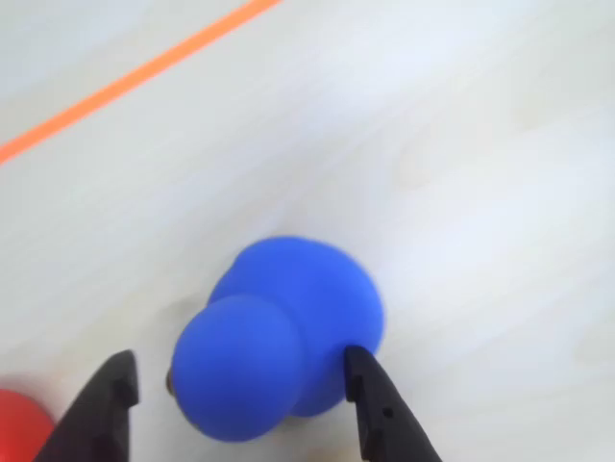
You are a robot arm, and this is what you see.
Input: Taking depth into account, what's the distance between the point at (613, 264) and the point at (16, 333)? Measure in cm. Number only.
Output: 25.7
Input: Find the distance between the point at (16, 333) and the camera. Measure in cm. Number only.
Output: 15.5
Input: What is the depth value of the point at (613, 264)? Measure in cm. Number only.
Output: 12.8
